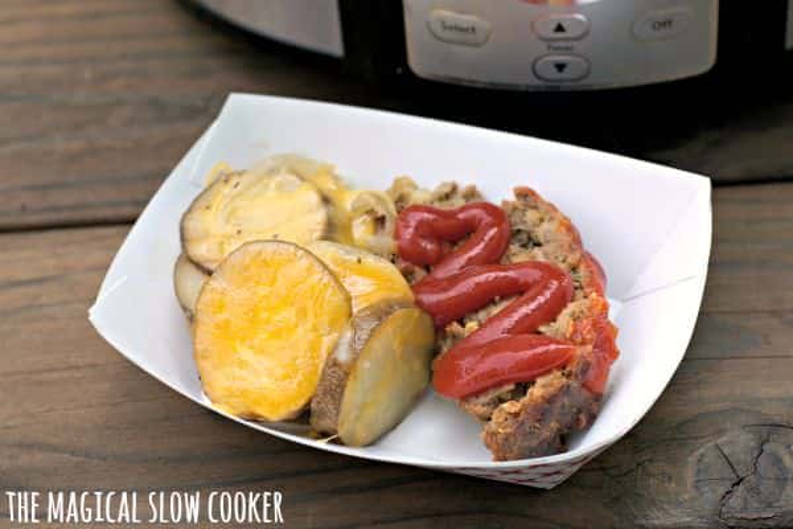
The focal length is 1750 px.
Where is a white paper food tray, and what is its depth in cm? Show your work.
Pixel: (434, 152)
Edges: (127, 237), (703, 279)
Apparent size = √((703 − 127)² + (279 − 237)²) = 578 px
Real size ≈ 18.0 cm
Distance = focal length × real size ÷ apparent size = 1750 × 18.0 ÷ 578 = 54.5 cm
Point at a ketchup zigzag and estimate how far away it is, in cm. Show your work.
Pixel: (485, 284)
Edges: (403, 210), (594, 390)
Apparent size = √((594 − 403)² + (390 − 210)²) = 262 px
Real size ≈ 7.6 cm
Distance = focal length × real size ÷ apparent size = 1750 × 7.6 ÷ 262 = 50.8 cm
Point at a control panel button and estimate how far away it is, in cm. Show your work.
Pixel: (459, 28)
Edges: (427, 21), (489, 35)
Apparent size = √((489 − 427)² + (35 − 21)²) = 64 px
Real size ≈ 2.1 cm
Distance = focal length × real size ÷ apparent size = 1750 × 2.1 ÷ 64 = 57.4 cm
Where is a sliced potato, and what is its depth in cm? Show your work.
Pixel: (267, 329)
Edges: (241, 415), (292, 245)
Apparent size = √((292 − 241)² + (415 − 245)²) = 177 px
Real size ≈ 5.0 cm
Distance = focal length × real size ÷ apparent size = 1750 × 5.0 ÷ 177 = 49.4 cm
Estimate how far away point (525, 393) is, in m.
0.49
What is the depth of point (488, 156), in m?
0.56
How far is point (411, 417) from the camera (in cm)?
51.0
